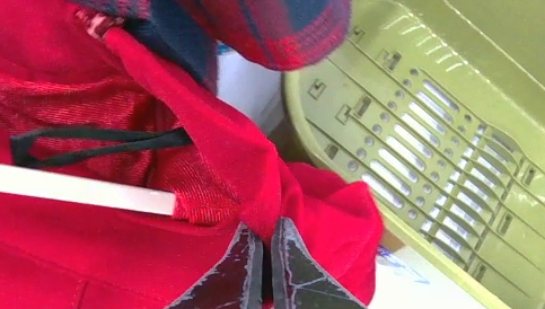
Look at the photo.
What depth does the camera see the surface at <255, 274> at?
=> Looks like 0.099 m.
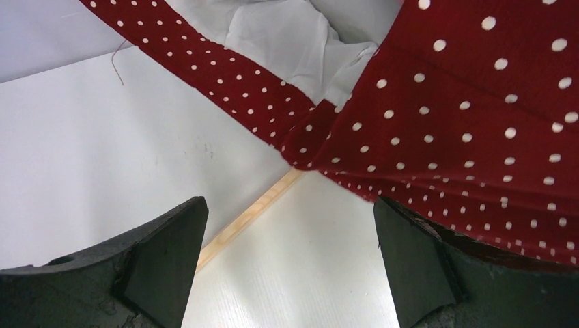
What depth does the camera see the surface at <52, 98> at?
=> Looks like 0.499 m.
